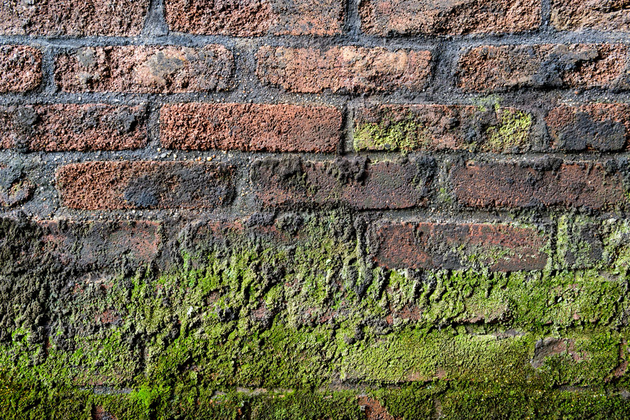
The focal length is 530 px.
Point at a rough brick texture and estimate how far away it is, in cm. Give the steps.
Position in the image: (251, 127)
Edge pixels: (160, 124), (340, 130)
Apparent size = √((340 − 160)² + (130 − 124)²) = 180 px
True size ≈ 21.4 cm
Depth = focal length × true size / apparent size = 530 × 21.4 / 180 = 63.0 cm
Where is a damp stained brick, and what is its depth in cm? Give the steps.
Position in the image: (343, 182)
Edge pixels: (251, 179), (429, 183)
Apparent size = √((429 − 251)² + (183 − 179)²) = 178 px
True size ≈ 21.3 cm
Depth = focal length × true size / apparent size = 530 × 21.3 / 178 = 63.4 cm
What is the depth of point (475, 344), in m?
0.645
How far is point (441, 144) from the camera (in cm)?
63.6
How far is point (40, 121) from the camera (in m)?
0.628
